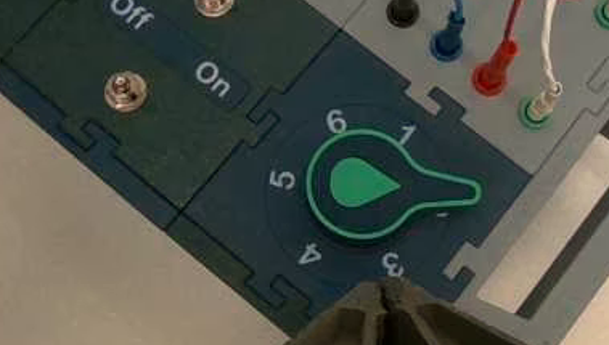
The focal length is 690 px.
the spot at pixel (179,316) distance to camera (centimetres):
34.8
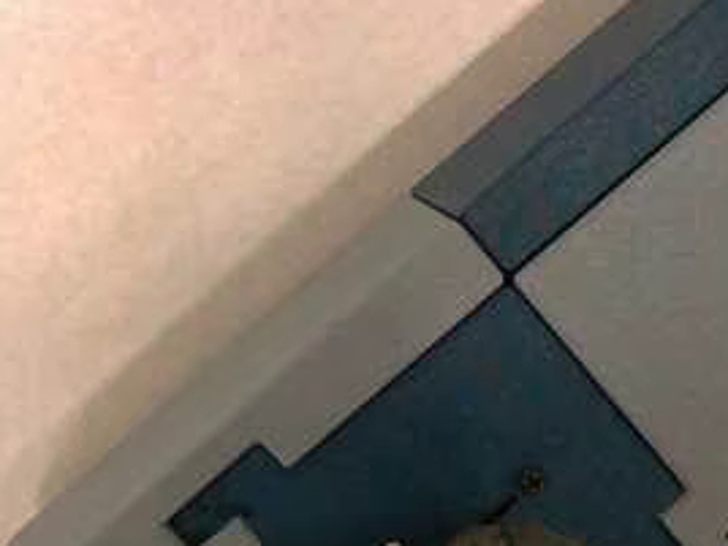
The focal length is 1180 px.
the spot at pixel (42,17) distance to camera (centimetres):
22.6
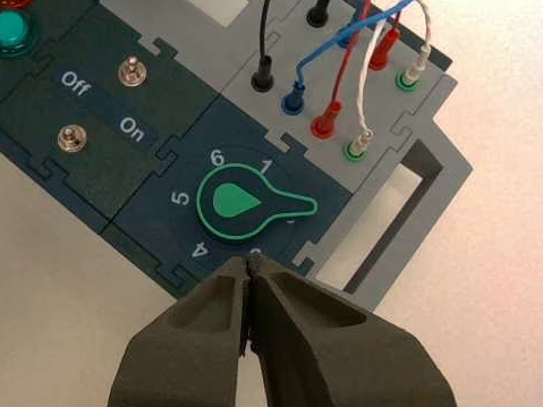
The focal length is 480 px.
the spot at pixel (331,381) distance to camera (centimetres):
7.4
